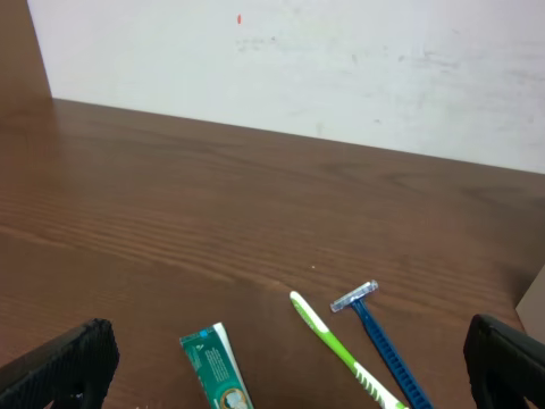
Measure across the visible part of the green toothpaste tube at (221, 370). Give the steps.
Physical size ~ 2.5 cm
Edge pixels: (200, 379), (236, 365)
Apparent size = sqrt((236 - 200)**2 + (379 - 365)**2) = 39 px
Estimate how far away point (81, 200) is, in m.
0.417
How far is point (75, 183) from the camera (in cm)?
44.5
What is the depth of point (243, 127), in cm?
62.6
